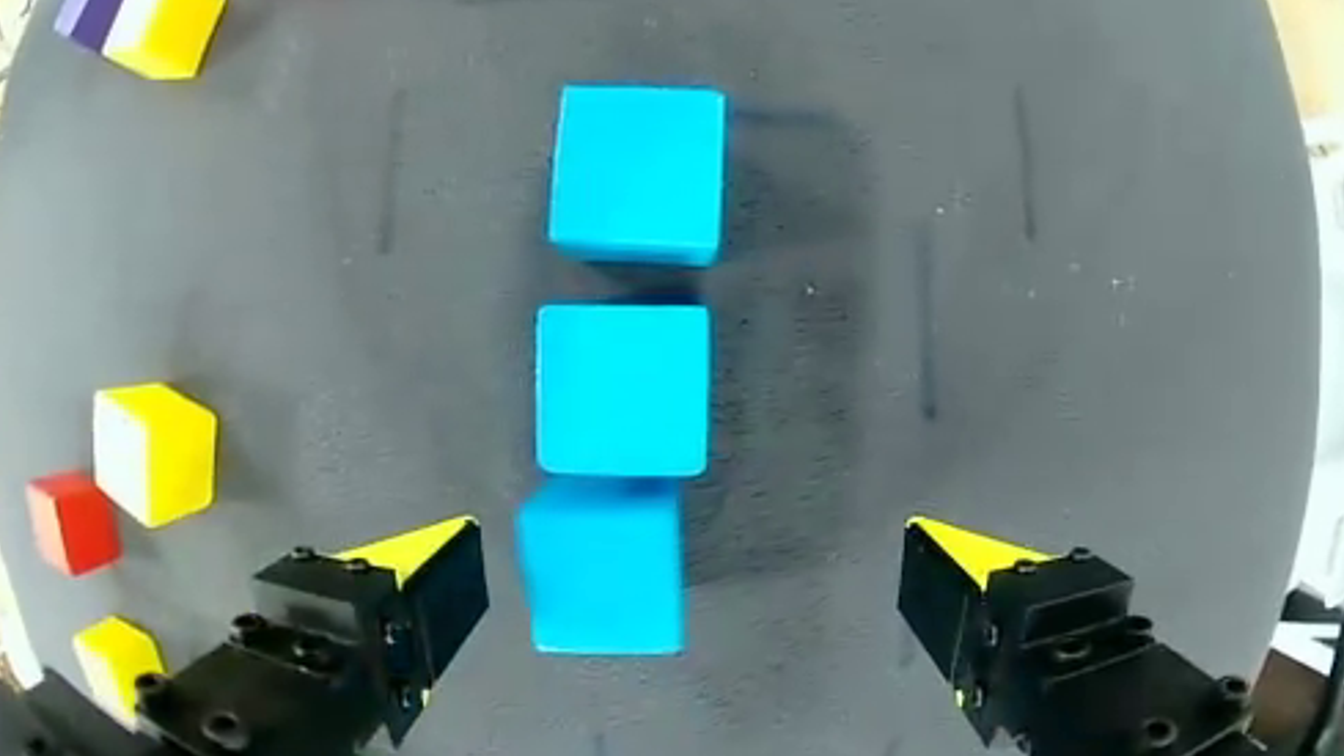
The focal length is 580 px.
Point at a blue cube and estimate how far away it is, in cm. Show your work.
Position in the image: (636, 193)
Endpoints: (552, 170), (725, 179)
Apparent size = √((725 − 552)² + (179 − 170)²) = 173 px
Physical size ≈ 3.1 cm
Distance = focal length × physical size / apparent size = 580 × 3.1 / 173 = 10.4 cm
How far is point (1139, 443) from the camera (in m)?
0.137
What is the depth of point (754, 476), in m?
0.130
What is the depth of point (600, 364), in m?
0.099
